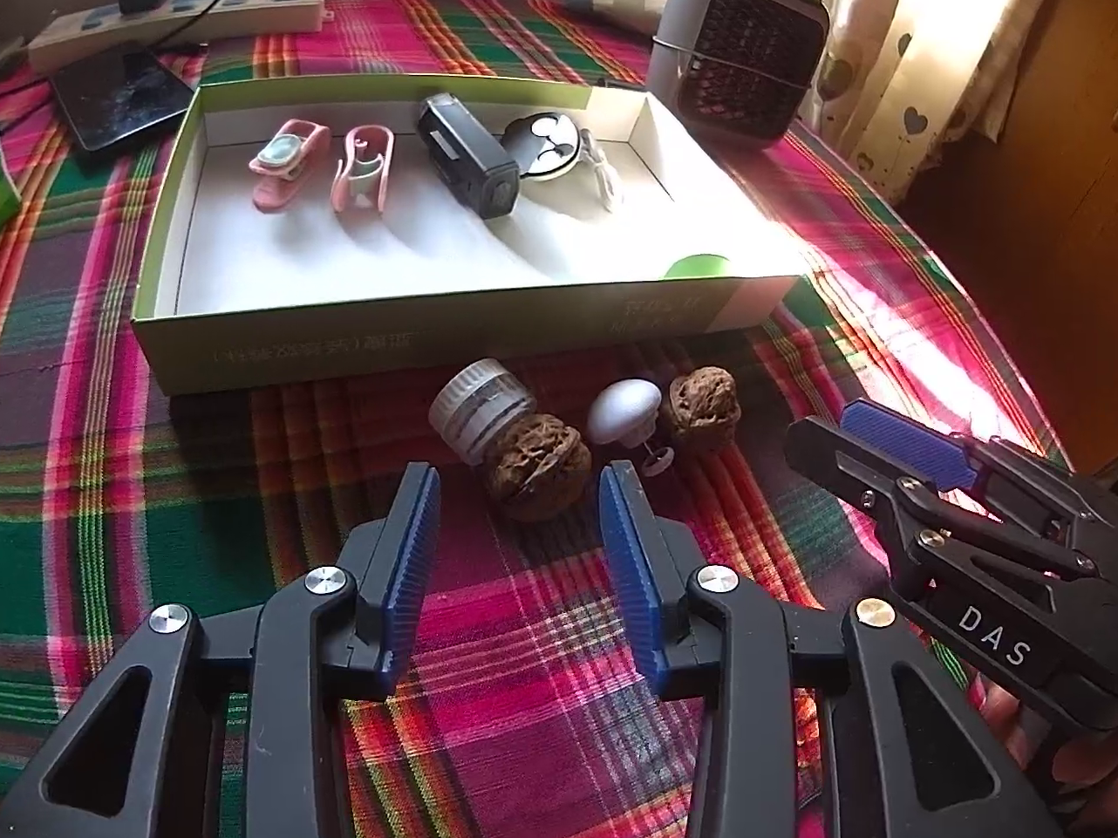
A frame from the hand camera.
How wide does the wrinkled brown walnut near (541, 461) measure?
1.2 inches
What is the distance between the camera and the box near (419, 261)?
8.1 inches
Which is the more faraway one, the wrinkled brown walnut near (541, 461) or the black phone near (119, 95)?
The black phone
Camera-to-pink clip near (361, 178) range?
8.2 inches
